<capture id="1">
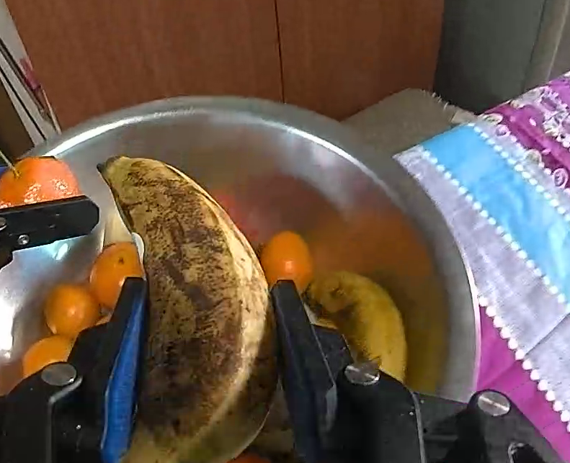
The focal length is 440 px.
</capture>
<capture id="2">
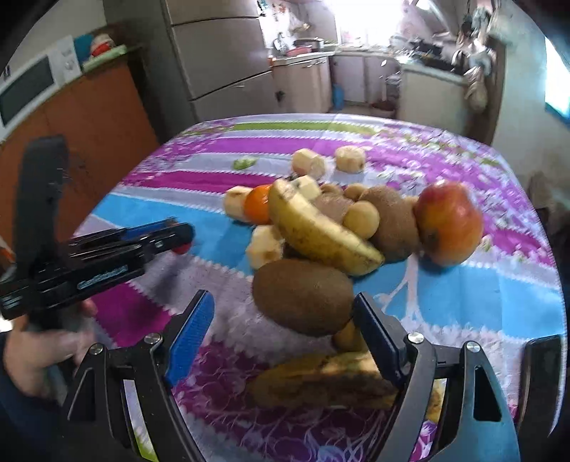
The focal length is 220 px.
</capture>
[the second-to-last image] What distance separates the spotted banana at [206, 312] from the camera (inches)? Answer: 4.2 in.
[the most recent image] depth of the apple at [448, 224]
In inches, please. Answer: 4.8 in.
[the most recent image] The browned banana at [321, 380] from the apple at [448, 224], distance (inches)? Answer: 5.1 in.
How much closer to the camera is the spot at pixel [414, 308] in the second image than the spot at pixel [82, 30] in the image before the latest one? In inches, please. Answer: 16.7 in.
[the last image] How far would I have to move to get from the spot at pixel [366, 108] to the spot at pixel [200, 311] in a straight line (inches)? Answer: 115.5 in.
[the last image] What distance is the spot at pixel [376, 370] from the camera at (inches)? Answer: 3.6 in.
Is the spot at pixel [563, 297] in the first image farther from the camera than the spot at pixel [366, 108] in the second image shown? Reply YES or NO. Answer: NO.
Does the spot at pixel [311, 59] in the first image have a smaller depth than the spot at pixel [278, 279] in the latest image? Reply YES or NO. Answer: NO.
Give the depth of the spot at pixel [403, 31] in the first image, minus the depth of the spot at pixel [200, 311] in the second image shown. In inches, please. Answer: 29.1 in.
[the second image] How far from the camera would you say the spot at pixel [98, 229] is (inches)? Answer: 10.9 in.
